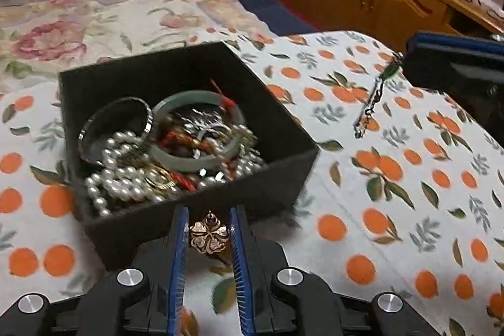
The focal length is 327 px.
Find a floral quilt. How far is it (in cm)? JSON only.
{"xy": [83, 33], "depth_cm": 97.0}
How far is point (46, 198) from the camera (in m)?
0.20
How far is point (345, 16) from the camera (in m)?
1.47
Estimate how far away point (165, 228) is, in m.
0.16
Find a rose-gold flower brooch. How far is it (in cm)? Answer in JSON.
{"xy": [208, 236], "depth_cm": 12.6}
